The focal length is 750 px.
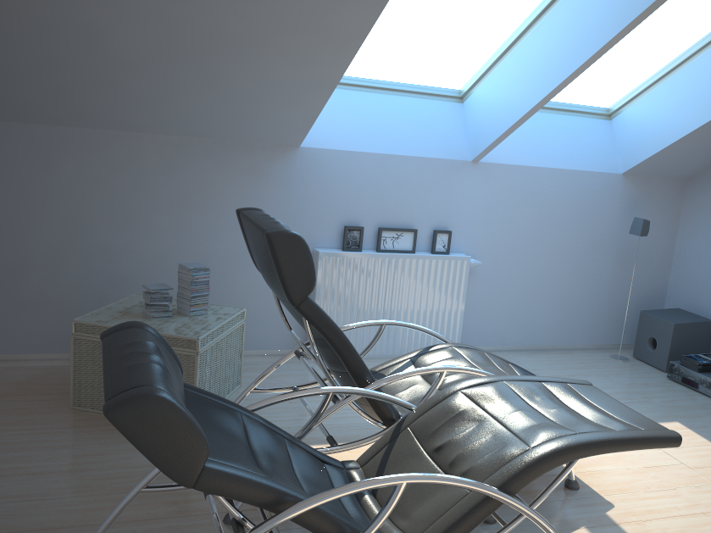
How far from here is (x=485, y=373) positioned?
3434 millimetres

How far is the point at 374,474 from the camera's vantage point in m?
2.90

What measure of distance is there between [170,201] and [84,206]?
1.74 feet

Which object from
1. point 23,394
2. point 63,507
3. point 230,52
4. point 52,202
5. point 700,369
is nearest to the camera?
point 63,507

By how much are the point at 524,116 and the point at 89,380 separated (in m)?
3.15

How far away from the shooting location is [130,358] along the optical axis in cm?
227

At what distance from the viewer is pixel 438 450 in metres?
2.80

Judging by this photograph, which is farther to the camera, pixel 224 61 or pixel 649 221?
pixel 649 221

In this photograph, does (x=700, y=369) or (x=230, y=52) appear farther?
(x=700, y=369)

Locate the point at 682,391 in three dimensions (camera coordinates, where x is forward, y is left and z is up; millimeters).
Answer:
(5452, -2419, -921)

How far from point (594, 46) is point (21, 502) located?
3729 millimetres

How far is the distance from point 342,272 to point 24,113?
224cm

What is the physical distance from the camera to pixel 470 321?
5.93 meters

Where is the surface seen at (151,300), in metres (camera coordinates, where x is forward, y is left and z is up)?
(4.25, 1.14, -0.19)

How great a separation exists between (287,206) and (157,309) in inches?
53.0

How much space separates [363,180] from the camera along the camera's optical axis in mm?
5402

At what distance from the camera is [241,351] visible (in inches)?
186

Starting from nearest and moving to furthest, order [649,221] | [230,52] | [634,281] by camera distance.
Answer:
[230,52] → [649,221] → [634,281]

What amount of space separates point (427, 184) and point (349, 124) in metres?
0.72

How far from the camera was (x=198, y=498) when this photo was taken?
3.35 m

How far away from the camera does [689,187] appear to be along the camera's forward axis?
20.7ft

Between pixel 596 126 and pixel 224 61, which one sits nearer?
pixel 224 61

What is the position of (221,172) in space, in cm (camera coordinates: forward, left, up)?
(507, 89, 63)
